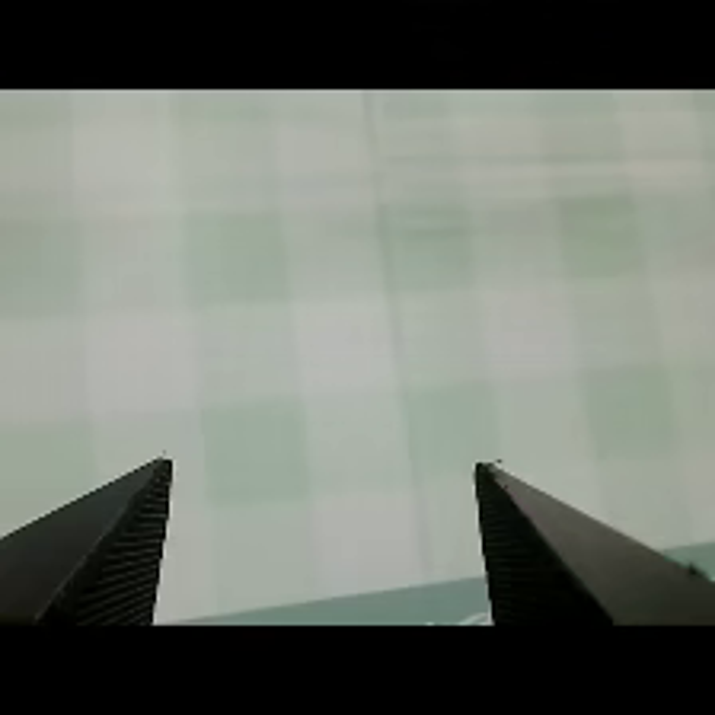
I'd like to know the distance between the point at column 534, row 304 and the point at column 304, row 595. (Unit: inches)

6.0 inches.

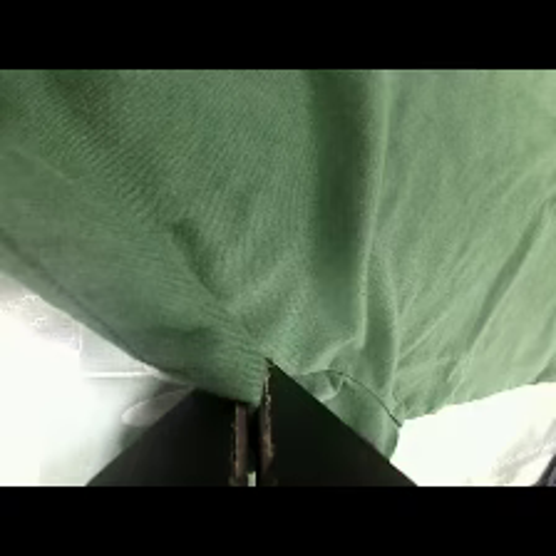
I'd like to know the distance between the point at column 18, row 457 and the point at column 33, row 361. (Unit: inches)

1.3 inches.

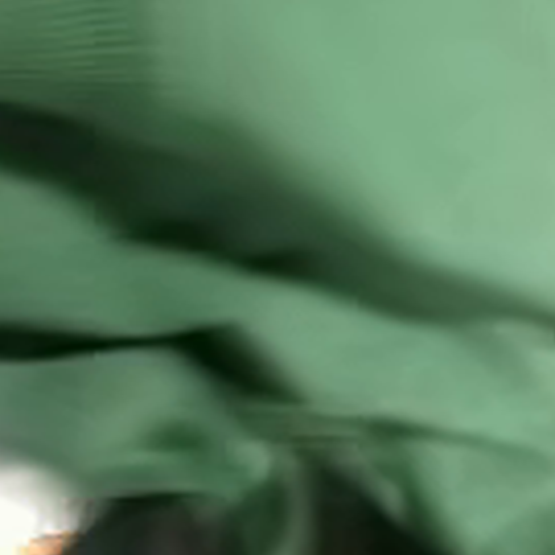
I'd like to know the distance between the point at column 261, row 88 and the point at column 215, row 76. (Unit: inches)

0.4 inches.

